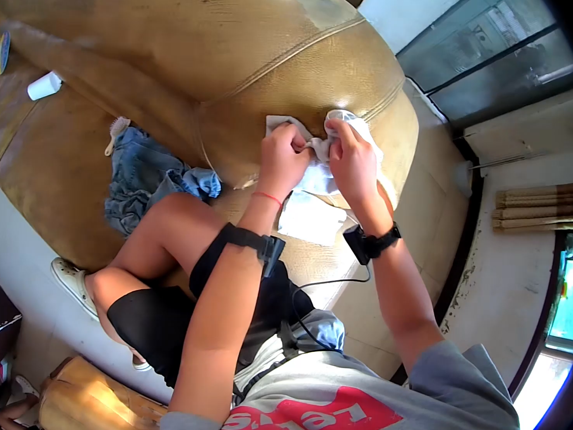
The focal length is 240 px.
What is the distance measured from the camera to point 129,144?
585 millimetres

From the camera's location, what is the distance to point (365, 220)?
1.155ft

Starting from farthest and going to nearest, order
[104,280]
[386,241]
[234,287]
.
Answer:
[104,280]
[386,241]
[234,287]

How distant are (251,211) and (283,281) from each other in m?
0.220

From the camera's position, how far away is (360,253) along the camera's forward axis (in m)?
0.394

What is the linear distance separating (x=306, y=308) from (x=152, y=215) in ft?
1.273

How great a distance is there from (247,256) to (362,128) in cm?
29.3

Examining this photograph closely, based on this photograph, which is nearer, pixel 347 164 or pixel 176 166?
pixel 347 164

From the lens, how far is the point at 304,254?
0.631m

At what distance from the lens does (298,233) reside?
61.8 centimetres

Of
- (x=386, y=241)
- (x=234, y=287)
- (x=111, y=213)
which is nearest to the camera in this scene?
(x=234, y=287)

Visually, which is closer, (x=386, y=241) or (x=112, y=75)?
(x=386, y=241)

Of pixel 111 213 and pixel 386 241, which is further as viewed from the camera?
pixel 111 213

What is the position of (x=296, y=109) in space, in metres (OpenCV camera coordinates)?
(0.021, -0.179, 0.377)

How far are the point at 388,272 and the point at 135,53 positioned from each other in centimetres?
67.5

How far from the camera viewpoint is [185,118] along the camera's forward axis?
51.0 centimetres

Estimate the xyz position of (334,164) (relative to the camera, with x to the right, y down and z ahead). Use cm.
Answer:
(7.8, -7.8, 36.6)

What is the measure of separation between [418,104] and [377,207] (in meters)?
1.609

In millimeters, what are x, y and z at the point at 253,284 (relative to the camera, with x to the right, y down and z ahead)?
(-45, 100, 331)

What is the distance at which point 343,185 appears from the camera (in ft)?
1.174

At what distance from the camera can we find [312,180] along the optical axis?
0.459 metres

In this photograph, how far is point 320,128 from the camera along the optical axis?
39.2 cm

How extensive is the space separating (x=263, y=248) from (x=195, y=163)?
385mm
